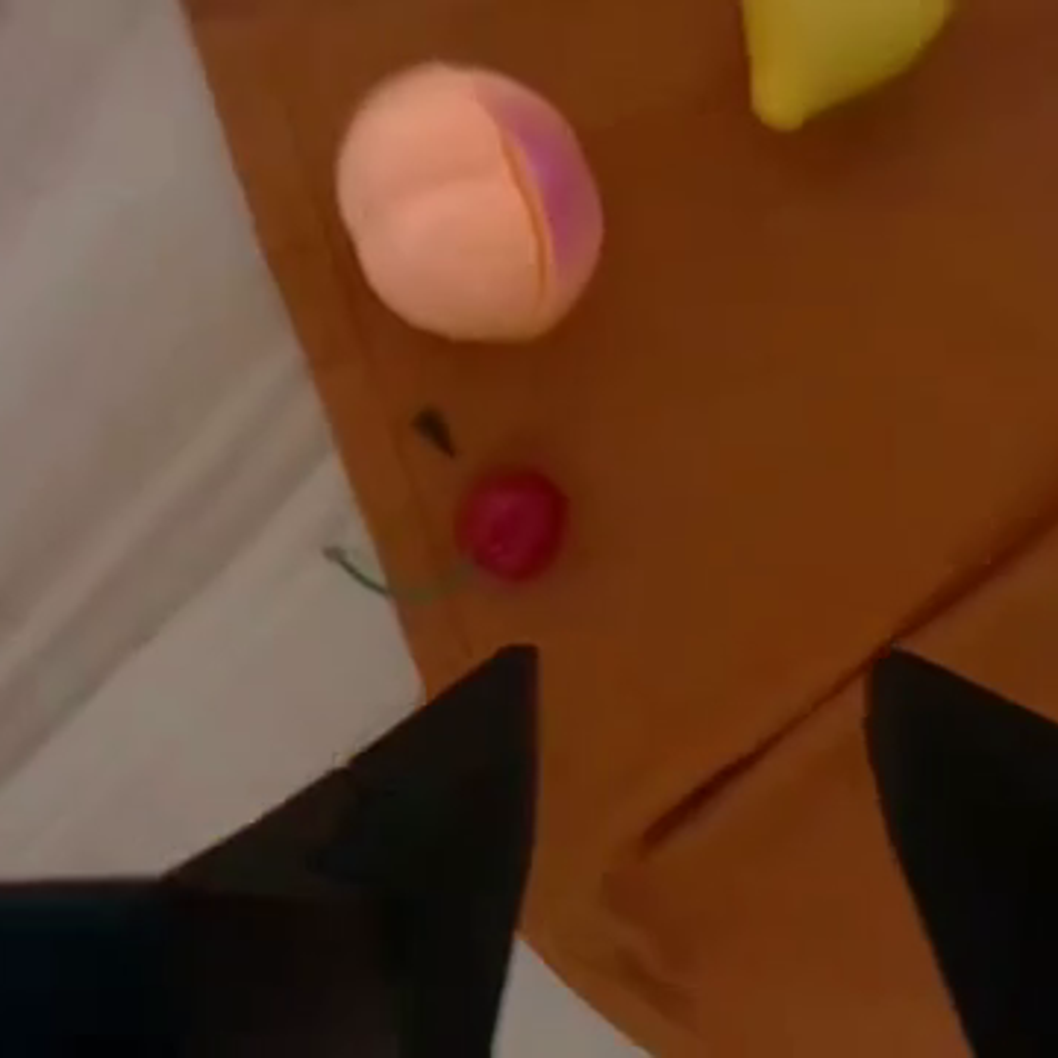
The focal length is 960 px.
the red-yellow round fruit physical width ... 48 mm
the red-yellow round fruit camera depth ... 175 mm
